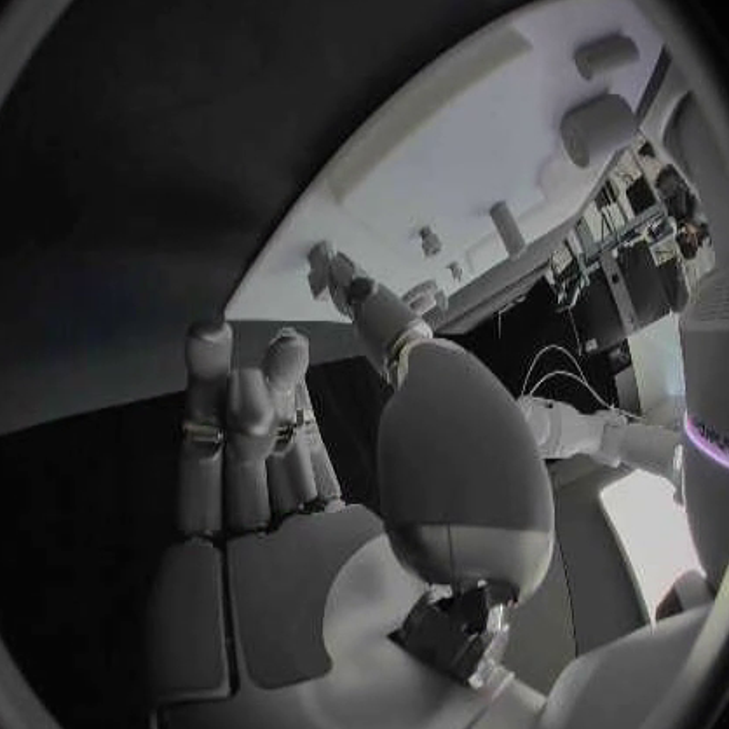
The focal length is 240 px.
Of the two, pixel (342,328) and pixel (189,177), the one nearest the camera is pixel (189,177).
Of the two, pixel (307,149) and pixel (379,241), the one nearest the camera is pixel (307,149).
Of the two, pixel (449,190) and pixel (286,297), the one nearest the camera is pixel (449,190).
The camera depth at pixel (229,304) is 14.6 centimetres.
A straight line from pixel (342,328) to pixel (189,177) would be 25.4 centimetres long.
The actual distance between pixel (379,241) and pixel (449,190) is close to 6.1 centimetres.
A string stretched from pixel (307,149) to pixel (286,297) would measure 10.2 centimetres.
